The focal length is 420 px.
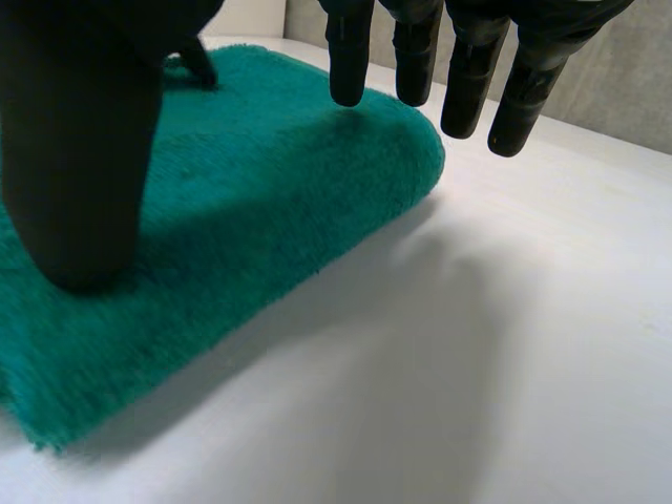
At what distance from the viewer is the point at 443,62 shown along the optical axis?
2.132ft

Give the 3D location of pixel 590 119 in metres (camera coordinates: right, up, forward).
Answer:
(0.340, 0.170, 0.539)

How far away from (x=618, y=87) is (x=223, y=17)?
2.067 feet

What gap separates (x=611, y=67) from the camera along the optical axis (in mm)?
509

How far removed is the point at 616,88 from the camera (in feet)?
1.679

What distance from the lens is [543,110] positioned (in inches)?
22.63

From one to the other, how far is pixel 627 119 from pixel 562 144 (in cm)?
11.9

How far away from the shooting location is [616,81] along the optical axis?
0.510 metres

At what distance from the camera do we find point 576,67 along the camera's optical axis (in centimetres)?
53.3

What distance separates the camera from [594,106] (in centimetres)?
53.3

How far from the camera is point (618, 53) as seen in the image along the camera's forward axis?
1.639 ft

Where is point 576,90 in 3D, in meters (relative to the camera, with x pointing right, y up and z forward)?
(0.323, 0.208, 0.541)

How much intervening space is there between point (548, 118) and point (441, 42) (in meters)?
0.208

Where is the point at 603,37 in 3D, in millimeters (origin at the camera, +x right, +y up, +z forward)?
(334, 261, 505)

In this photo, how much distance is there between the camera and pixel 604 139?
517mm
